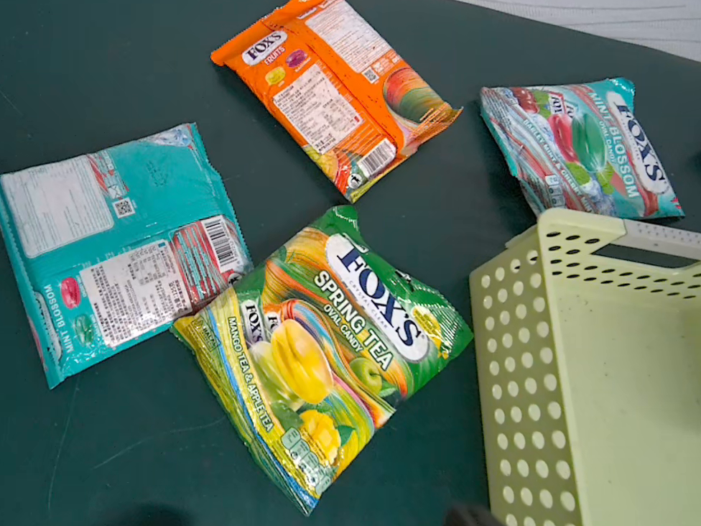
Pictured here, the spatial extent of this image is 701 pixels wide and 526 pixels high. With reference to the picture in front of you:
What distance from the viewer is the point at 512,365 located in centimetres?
35.2

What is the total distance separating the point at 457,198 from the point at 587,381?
15.5cm

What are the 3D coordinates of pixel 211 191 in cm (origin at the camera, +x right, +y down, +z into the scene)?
(-9.8, -4.7, 32.8)

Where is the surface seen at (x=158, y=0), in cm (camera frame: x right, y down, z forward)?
(-16.0, -20.7, 37.7)

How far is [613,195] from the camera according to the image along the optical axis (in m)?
0.476

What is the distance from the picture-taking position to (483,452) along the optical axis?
36.6cm

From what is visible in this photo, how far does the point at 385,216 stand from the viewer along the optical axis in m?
0.399

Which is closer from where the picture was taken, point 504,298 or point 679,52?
point 504,298

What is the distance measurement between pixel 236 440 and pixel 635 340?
0.317 meters

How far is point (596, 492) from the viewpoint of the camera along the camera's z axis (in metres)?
0.384

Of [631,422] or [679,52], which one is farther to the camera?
[679,52]

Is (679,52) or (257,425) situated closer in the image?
(257,425)

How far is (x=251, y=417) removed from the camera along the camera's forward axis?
287 mm

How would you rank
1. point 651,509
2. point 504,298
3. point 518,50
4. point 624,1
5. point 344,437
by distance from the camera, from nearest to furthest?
point 344,437 < point 504,298 < point 651,509 < point 518,50 < point 624,1

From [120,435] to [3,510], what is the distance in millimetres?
72

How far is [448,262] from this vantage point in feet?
1.336

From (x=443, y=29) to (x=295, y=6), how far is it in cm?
15.2

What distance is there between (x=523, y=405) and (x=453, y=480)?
67mm

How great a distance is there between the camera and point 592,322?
17.06 inches

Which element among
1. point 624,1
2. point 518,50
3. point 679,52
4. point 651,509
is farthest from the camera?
point 679,52

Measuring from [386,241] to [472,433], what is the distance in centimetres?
13.9

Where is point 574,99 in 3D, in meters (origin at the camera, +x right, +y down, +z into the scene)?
(0.183, -0.134, 0.491)

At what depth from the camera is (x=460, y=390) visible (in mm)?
375
